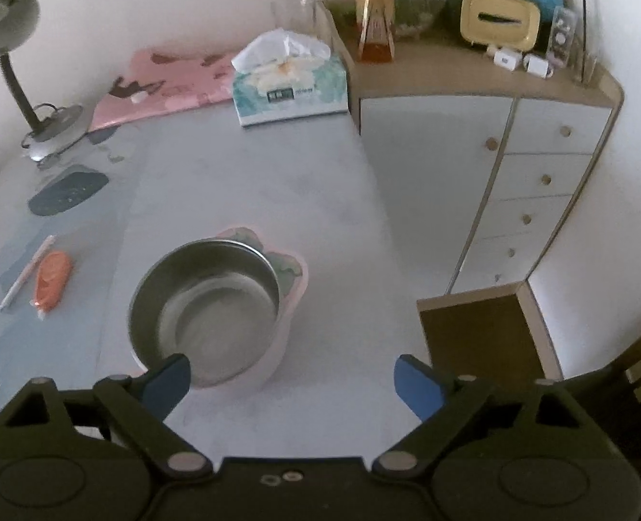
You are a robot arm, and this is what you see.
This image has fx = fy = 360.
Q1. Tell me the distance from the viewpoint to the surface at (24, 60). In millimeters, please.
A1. 560mm

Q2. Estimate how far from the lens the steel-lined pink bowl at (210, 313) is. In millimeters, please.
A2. 291mm

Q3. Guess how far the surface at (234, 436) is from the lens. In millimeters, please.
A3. 262mm

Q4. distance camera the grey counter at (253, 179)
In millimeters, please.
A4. 436mm

